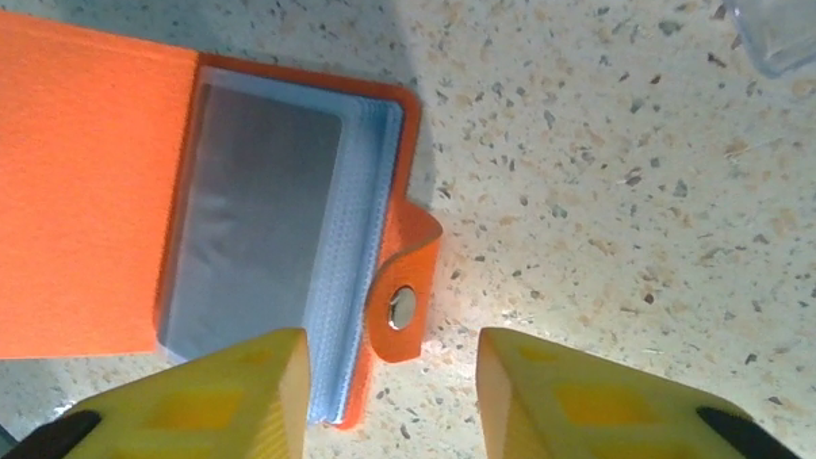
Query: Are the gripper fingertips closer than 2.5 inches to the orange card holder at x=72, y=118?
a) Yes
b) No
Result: b) No
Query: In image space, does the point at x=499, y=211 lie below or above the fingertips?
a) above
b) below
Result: a) above
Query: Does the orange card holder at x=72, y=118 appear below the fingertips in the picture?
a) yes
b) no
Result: b) no
